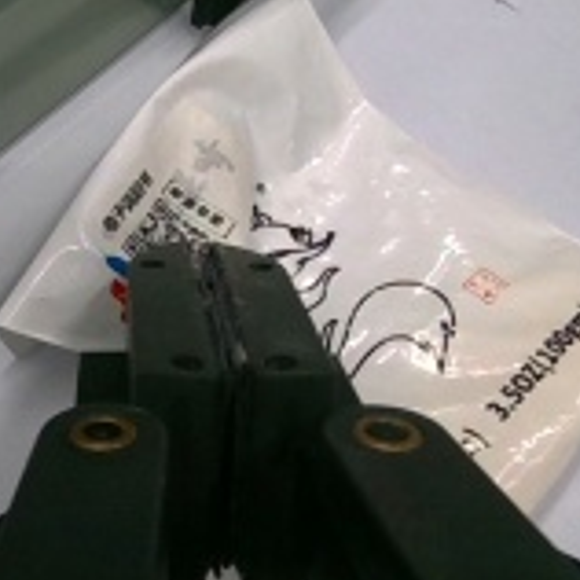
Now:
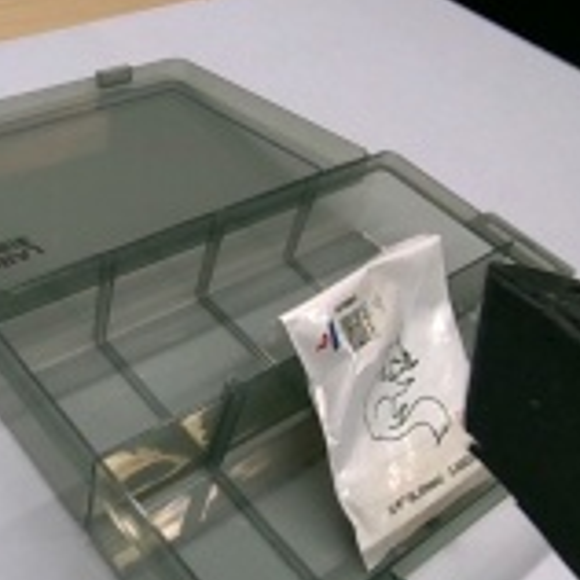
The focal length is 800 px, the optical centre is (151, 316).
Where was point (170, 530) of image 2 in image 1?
out of view
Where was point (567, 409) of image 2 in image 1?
on the gripper
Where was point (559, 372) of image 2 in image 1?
on the gripper
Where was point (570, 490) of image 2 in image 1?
on the gripper
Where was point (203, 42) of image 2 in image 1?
out of view
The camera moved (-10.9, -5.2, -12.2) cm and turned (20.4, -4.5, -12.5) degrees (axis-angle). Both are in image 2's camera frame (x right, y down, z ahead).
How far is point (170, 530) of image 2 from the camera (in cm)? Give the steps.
In image 1: out of view, so can't triangulate
Depth by eye ~ 23.5 cm
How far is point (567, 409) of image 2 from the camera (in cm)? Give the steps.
In image 1: it moves with the camera, so can't triangulate
Depth by eye ~ 8.8 cm
